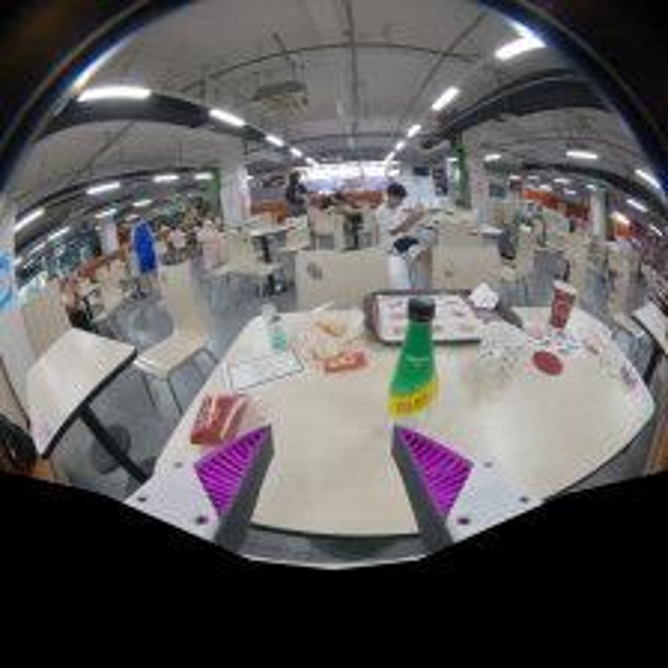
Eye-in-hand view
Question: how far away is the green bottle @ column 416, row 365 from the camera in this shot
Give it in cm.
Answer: 30.0 cm

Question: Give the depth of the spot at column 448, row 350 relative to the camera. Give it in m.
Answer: 0.539 m

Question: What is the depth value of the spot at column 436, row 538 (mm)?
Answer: 60 mm

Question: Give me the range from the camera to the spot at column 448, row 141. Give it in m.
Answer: 5.150 m

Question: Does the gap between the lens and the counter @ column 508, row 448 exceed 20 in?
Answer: No

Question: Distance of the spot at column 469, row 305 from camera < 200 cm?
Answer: Yes

